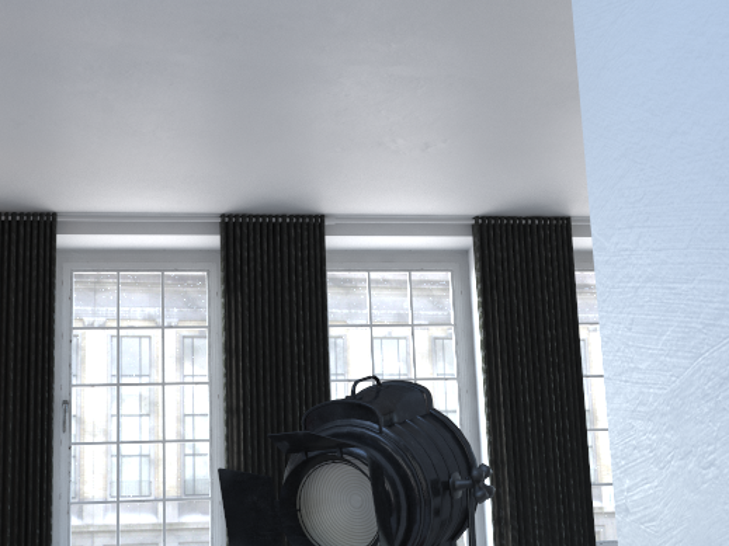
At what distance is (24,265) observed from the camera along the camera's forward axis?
23.4ft

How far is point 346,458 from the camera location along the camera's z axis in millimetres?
2204

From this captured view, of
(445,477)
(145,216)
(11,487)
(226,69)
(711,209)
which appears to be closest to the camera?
(445,477)

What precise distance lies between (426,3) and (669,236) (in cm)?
245

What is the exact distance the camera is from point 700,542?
2.36 m

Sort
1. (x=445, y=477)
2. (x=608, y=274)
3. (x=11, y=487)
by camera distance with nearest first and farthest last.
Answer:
1. (x=445, y=477)
2. (x=608, y=274)
3. (x=11, y=487)

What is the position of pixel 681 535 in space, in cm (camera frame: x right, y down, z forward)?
(62, 52, 243)

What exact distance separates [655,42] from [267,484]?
48.2 inches

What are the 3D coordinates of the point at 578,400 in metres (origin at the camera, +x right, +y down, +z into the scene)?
(1.29, 0.77, 7.46)

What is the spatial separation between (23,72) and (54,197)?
176 centimetres

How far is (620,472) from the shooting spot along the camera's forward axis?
8.81ft

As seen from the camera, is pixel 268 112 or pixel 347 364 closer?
pixel 268 112

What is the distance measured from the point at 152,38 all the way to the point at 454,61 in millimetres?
1264

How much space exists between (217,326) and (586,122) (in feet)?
16.3

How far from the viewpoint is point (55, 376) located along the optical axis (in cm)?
739

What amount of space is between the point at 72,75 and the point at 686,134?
3.42 meters

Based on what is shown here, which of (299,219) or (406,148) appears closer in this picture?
(406,148)

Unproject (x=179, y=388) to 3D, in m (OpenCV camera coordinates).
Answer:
(-1.12, 0.69, 7.51)

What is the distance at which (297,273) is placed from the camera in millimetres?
7352

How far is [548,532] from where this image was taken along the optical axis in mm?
7237

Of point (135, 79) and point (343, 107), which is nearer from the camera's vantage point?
point (135, 79)

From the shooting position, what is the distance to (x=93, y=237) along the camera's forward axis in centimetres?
735

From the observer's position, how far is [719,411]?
231 centimetres
